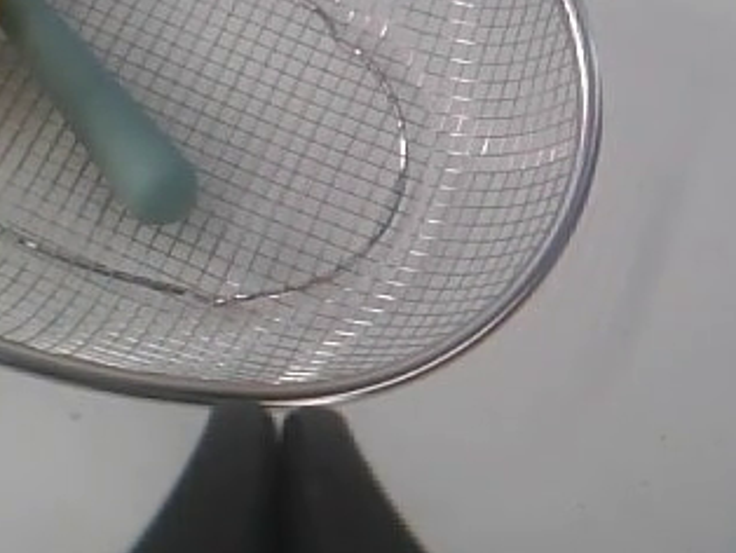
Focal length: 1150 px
**What's the range from the camera to the surface at (486, 270)? Measure in millimeters. No need to be exact. Spell it out.**
three hundred thirty millimetres

**What's the range from the camera to the peeler @ (92, 111)? Measure in millimeters. No need to be exact. Spell it out.**
three hundred fifty-seven millimetres

**What's the range from the camera to the surface at (394, 78)? Measure in millimeters. No need to be exact. Spell it out.**
three hundred ninety-three millimetres

**What's the range from the camera to the surface at (601, 514)? Measure in millimeters. No need to be exact. Spell it out.**
three hundred sixty-five millimetres

**What's the range from the camera to the surface at (596, 216)? Measure in millimeters. No need to be exact. Spell it out.**
three hundred ninety-three millimetres

**What's the range from the camera to the surface at (727, 101)? Measure in millimeters. No need to be exact. Spell it out.**
four hundred eleven millimetres

**How far is the peeler @ (92, 111) located from the surface at (727, 101)? Measure in millimeters. No need to be exact. Spell it out.**
two hundred eighteen millimetres

**Out of the surface at (160, 272) and the surface at (350, 394), which is closer in?**
the surface at (350, 394)

